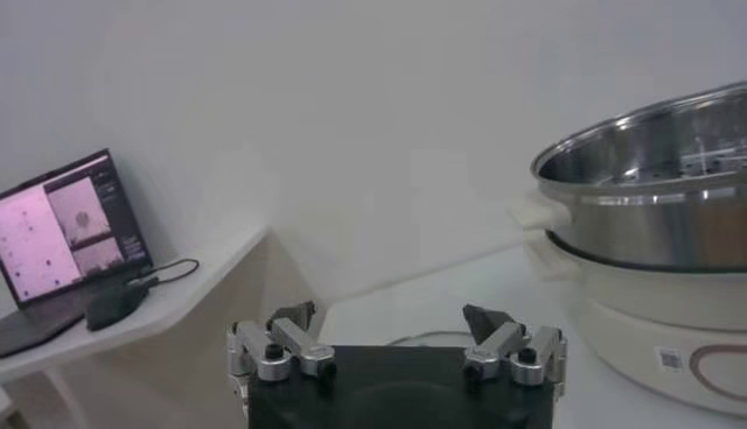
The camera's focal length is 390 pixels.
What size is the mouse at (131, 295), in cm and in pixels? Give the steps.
Actual span ≈ 12.0 cm
Opposite edges: (86, 317), (156, 283)
Span in pixels = √((156 − 86)² + (317 − 283)²) = 78 px
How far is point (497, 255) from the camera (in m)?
0.732
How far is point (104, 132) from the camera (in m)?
0.753
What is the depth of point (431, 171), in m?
0.721
